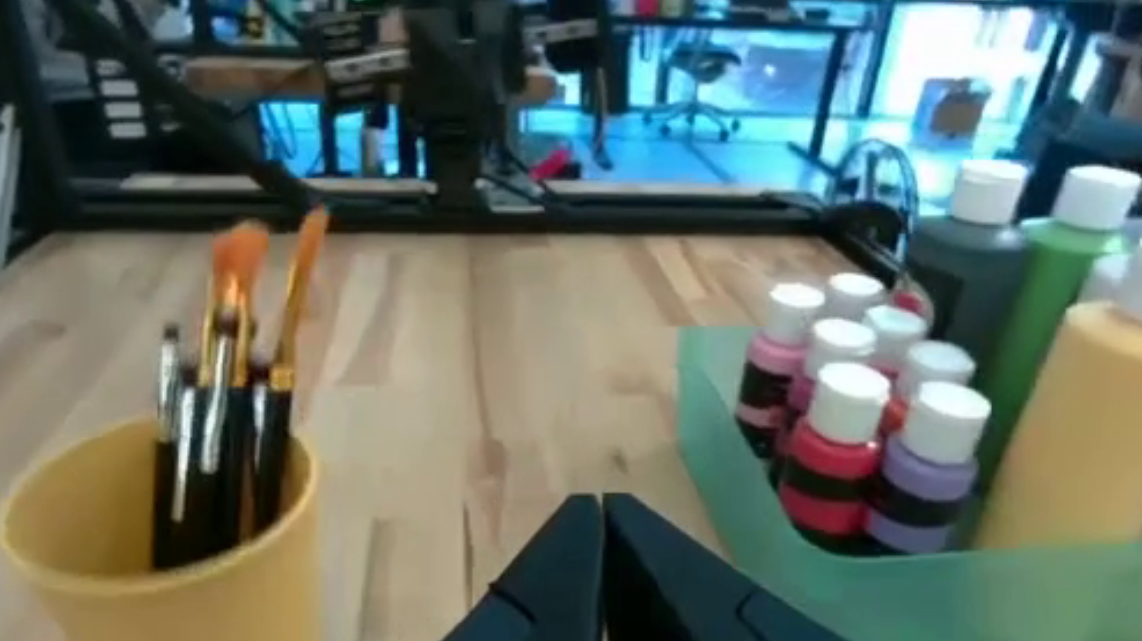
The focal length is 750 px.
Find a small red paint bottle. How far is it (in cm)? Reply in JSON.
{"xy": [832, 463], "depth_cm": 28.7}
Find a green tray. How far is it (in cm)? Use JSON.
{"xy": [1080, 602], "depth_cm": 27.1}
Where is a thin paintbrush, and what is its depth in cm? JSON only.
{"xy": [272, 466], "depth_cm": 22.8}
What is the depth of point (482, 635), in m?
0.07
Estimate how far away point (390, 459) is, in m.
0.40
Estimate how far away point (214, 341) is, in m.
0.23
